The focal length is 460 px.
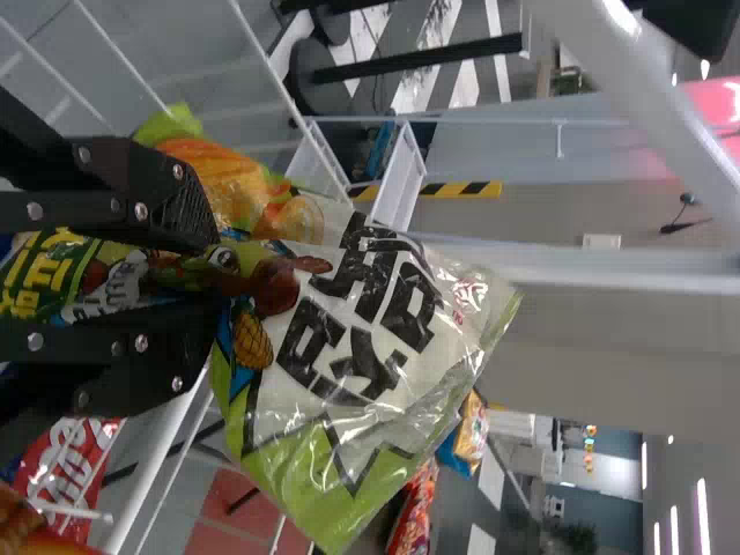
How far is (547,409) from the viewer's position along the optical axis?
1.956m

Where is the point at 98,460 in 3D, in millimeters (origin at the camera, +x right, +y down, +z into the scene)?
(-149, 101, 244)

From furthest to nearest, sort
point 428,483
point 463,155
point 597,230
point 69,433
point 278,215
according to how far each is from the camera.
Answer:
point 463,155, point 597,230, point 428,483, point 69,433, point 278,215

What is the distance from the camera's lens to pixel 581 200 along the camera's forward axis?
1.680 m

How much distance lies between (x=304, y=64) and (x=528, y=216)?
114.6 cm

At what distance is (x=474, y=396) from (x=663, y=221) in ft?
2.854

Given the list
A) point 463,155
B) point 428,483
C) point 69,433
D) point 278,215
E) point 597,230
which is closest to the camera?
point 278,215

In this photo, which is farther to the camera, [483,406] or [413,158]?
[413,158]

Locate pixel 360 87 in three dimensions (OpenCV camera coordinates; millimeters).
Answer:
(-81, -1023, 2472)

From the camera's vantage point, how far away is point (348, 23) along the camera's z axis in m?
2.248

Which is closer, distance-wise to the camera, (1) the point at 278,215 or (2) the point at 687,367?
(1) the point at 278,215

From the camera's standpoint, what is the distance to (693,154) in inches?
6.50

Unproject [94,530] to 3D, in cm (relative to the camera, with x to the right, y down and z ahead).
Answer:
(-15.5, 14.1, 24.8)

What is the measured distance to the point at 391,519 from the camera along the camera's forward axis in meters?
1.066

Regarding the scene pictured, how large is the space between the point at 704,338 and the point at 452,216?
0.970 metres

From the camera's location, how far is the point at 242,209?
0.598 ft

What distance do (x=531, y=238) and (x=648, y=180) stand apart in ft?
1.449

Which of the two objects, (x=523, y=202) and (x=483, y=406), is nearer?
(x=483, y=406)

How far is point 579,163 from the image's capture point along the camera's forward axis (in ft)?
5.745

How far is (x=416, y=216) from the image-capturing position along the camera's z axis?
1.976 m

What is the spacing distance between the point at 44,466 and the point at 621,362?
153.8cm

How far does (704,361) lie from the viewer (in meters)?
1.292

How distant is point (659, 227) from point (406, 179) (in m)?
0.909
